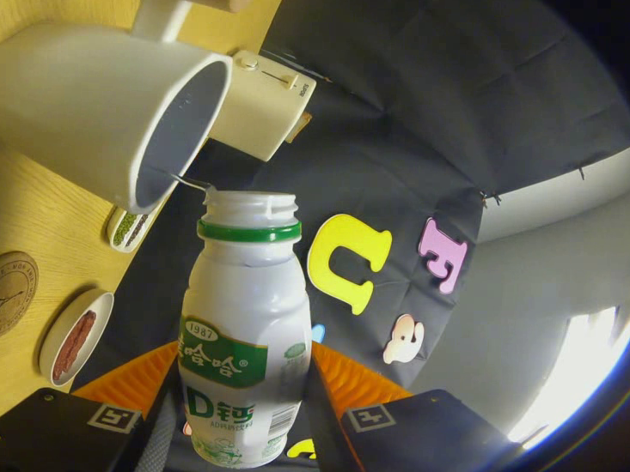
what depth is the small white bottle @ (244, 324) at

88 mm

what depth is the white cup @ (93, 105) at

50 mm

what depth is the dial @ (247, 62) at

356 mm

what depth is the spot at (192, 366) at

93 mm

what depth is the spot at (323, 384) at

100 mm

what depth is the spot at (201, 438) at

102 mm

